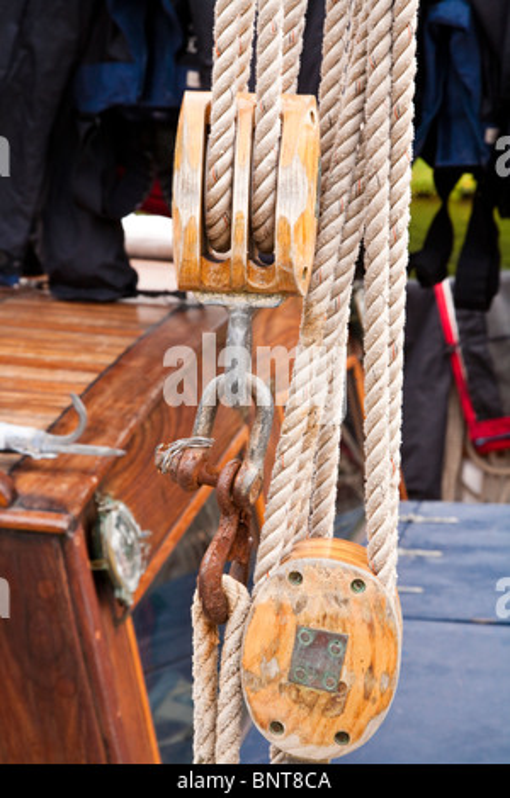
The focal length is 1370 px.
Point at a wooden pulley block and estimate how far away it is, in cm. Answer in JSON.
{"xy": [322, 652], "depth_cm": 108.7}
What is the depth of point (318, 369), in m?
1.15
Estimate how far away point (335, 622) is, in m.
1.08
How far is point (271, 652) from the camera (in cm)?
109.3
